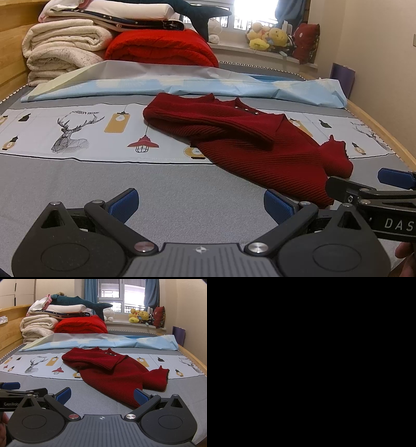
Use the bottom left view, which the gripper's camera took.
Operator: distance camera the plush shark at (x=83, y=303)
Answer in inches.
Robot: Looks like 38.5 in.
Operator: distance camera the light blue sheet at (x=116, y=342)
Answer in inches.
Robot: Looks like 34.5 in.
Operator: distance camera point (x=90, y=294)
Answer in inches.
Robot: Looks like 62.6 in.
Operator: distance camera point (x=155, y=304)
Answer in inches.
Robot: Looks like 59.5 in.
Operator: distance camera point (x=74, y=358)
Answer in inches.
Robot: Looks like 20.0 in.
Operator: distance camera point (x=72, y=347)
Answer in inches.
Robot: Looks like 32.8 in.
